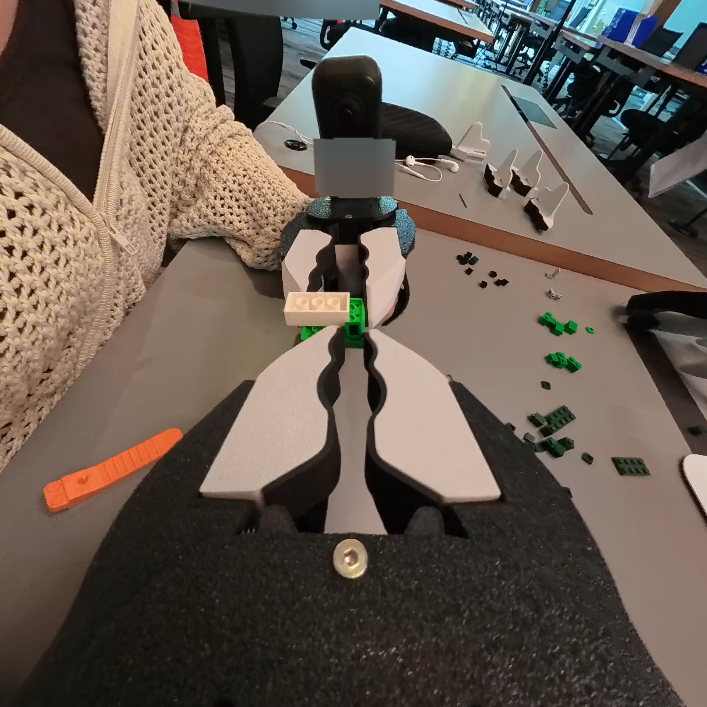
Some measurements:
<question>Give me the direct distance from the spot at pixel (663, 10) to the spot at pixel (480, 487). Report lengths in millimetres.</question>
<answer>5639 millimetres or so.</answer>
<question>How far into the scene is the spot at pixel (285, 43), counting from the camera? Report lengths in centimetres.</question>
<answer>It's roughly 304.9 centimetres from the lens.</answer>
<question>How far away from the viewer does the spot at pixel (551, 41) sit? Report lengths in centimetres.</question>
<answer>It's 317.0 centimetres away.</answer>
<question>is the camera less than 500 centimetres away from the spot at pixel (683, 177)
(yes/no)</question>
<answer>yes</answer>
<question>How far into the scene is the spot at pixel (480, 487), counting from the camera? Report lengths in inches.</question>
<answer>Its depth is about 2.5 inches.</answer>
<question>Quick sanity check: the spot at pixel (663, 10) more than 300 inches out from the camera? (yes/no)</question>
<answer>no</answer>
